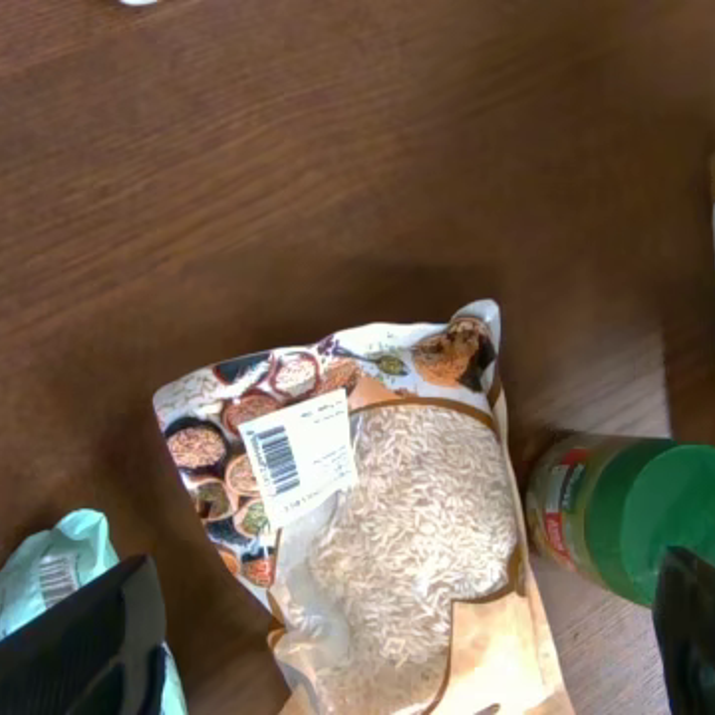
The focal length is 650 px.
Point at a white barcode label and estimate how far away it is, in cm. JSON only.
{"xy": [294, 437], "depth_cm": 24.3}
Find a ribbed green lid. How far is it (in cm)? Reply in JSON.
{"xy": [678, 493], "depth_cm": 23.9}
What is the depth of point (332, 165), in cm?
30.1
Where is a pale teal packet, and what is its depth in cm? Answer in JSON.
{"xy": [64, 555], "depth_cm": 22.9}
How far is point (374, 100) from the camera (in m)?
0.309
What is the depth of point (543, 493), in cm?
28.6
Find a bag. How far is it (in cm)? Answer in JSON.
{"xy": [334, 435], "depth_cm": 25.8}
